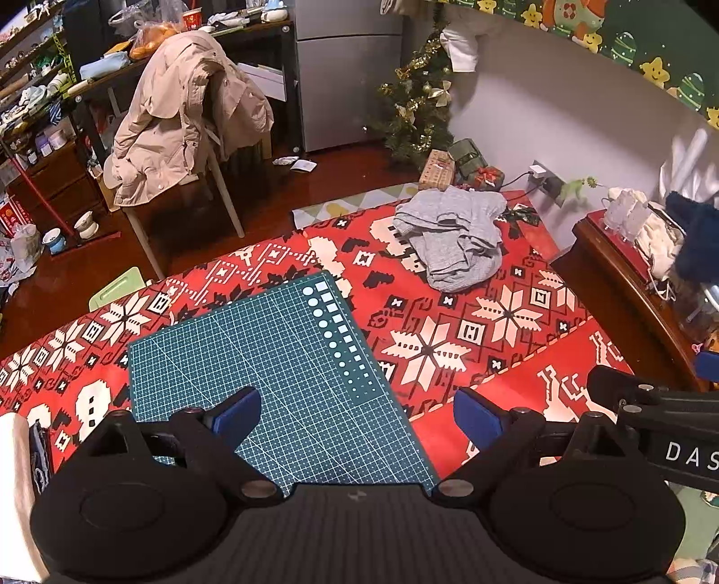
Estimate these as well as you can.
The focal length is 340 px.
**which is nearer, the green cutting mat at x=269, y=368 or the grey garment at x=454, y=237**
green cutting mat

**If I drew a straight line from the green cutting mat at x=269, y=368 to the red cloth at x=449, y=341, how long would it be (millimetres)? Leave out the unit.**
210

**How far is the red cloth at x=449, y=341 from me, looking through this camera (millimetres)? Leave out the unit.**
383

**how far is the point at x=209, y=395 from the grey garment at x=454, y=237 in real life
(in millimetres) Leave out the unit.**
372

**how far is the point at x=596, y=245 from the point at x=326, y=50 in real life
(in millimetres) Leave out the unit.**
1324

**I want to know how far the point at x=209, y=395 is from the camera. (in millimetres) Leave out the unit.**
343

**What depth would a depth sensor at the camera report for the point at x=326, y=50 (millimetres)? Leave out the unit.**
1124

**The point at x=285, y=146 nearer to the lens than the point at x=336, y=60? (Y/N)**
N

